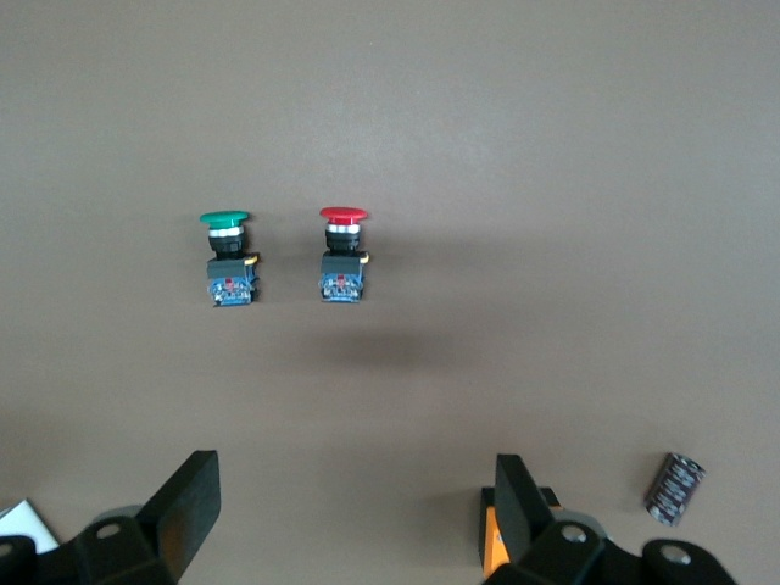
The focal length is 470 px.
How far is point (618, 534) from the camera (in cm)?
47.9
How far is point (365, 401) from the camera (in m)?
0.45
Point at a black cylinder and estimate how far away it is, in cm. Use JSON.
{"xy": [673, 489], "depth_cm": 44.3}
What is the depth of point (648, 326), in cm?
43.0
